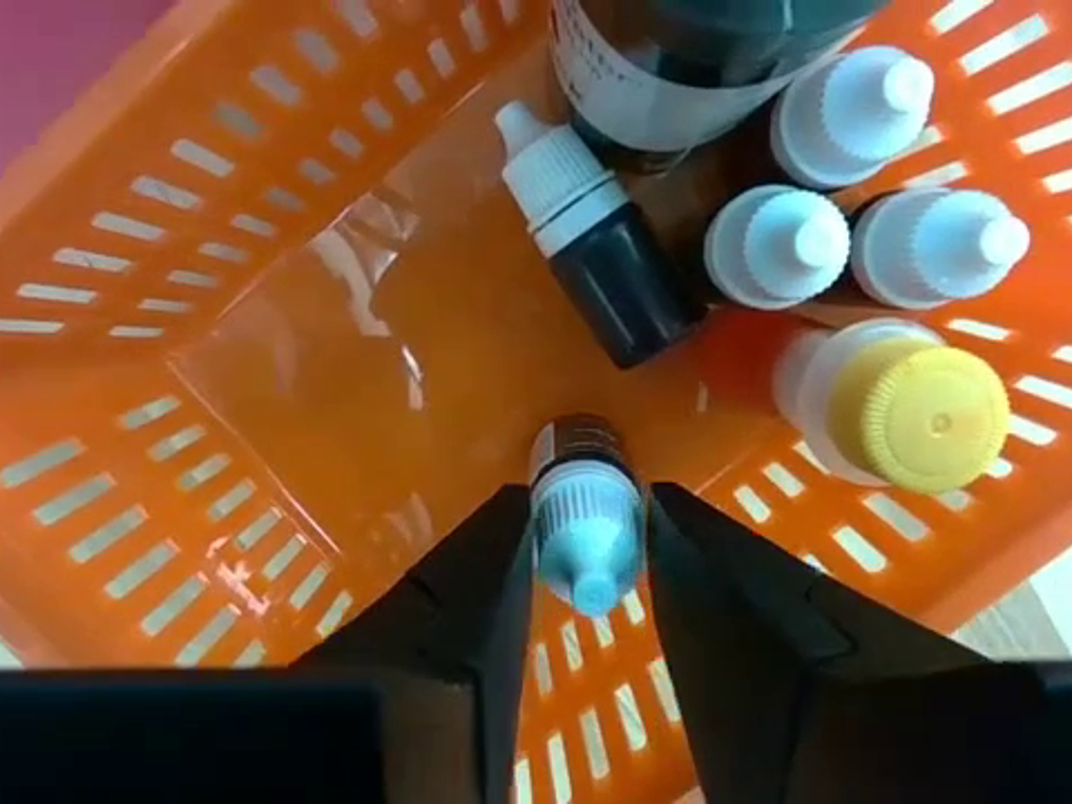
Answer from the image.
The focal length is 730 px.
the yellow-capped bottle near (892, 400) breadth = 1.1 inches.
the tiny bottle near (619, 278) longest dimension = 1.9 inches.
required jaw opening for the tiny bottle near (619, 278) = 0.6 inches.
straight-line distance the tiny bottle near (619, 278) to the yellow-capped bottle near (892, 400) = 2.1 inches.
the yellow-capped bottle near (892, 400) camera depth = 3.0 inches.
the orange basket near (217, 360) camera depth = 5.5 inches.
